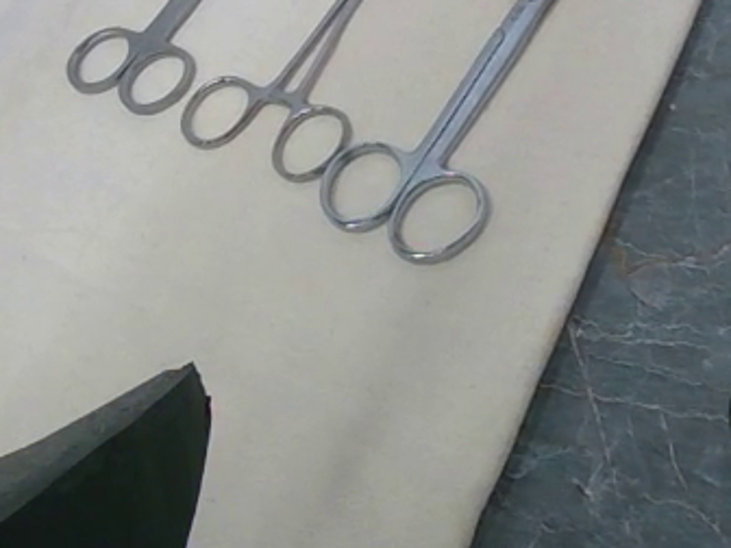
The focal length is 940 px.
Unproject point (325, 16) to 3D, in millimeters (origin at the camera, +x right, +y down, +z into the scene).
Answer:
(-13, -90, 331)

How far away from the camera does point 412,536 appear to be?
236 mm

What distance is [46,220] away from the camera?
12.68 inches

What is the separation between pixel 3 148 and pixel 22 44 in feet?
0.157

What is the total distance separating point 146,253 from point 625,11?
0.557 feet

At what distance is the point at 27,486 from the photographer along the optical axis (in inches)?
3.89

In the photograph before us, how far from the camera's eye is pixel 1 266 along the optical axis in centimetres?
31.8

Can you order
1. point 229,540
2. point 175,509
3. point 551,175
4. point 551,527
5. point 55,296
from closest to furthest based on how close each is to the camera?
point 175,509 < point 551,527 < point 229,540 < point 551,175 < point 55,296

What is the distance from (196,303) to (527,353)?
10.2 centimetres

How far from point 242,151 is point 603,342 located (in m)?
0.135

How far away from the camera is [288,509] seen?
24.9cm

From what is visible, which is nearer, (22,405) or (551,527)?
(551,527)

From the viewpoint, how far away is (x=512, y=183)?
0.908 feet

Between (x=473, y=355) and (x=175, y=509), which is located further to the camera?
(x=473, y=355)

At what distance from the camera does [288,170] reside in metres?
0.303

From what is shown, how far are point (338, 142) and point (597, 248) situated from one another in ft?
0.301

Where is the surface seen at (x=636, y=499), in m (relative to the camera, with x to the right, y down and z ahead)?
(0.068, 0.056, 0.227)

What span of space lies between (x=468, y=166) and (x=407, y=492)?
0.330 ft

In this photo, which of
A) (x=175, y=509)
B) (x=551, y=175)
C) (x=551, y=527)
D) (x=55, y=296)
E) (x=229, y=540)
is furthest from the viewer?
(x=55, y=296)

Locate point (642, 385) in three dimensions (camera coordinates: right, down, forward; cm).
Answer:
(7.3, 2.9, 24.0)

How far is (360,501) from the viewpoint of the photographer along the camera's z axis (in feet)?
0.803

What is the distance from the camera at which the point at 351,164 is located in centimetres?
29.8
